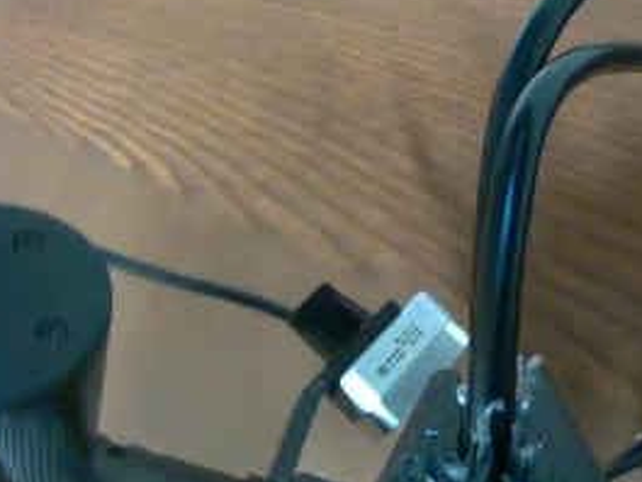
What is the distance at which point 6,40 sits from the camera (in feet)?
2.499

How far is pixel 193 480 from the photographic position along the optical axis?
254mm

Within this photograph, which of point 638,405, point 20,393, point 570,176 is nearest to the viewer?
point 20,393

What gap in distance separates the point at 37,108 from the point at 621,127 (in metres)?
0.506

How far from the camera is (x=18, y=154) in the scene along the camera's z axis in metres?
0.691

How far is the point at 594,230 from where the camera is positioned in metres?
0.349

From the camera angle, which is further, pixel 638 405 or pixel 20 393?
pixel 638 405

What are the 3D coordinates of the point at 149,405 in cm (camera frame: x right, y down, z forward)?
(-9.9, 9.7, 51.4)

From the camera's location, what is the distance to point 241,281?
0.489m

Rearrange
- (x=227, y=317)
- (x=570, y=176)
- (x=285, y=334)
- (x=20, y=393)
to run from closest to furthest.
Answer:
(x=20, y=393) < (x=570, y=176) < (x=285, y=334) < (x=227, y=317)

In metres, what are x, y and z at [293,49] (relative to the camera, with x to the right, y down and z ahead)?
(-0.017, -0.123, 0.512)

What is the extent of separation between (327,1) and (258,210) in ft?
0.460

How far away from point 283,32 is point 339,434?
10.18 inches

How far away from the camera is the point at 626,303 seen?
0.332 m

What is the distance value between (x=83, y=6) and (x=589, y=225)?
50.5 cm

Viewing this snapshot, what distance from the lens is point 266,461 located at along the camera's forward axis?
44.4cm

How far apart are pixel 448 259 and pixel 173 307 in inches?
7.86

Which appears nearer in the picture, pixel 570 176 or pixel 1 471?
pixel 1 471

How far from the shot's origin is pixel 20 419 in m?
0.174

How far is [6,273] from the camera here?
0.628ft

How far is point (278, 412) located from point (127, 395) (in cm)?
12.6

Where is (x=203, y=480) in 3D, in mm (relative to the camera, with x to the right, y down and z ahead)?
(-33, 71, 256)

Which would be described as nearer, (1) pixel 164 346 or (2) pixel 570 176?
(2) pixel 570 176
